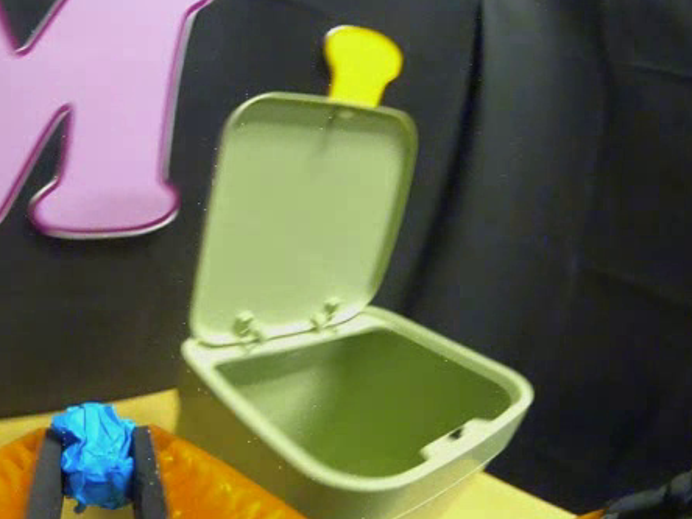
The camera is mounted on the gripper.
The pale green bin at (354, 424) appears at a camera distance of 0.49 m.
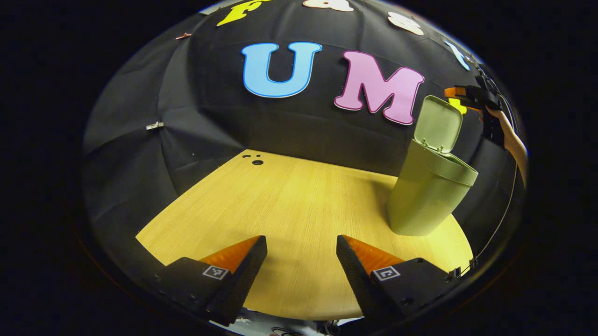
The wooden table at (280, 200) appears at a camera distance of 0.48 m.
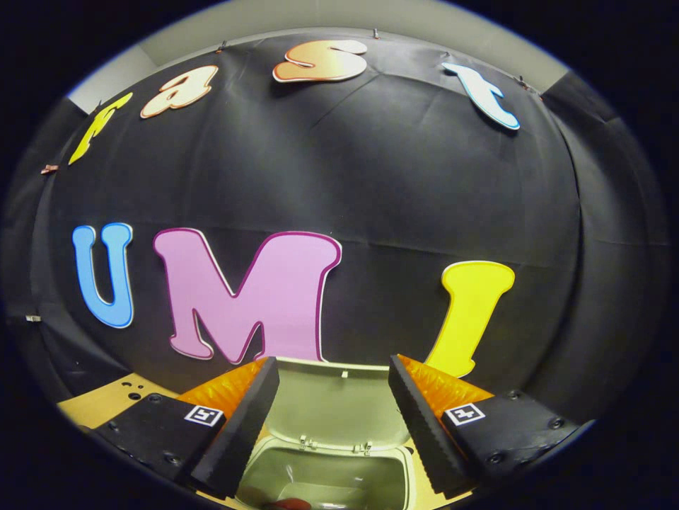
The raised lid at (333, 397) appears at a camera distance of 0.18 m.
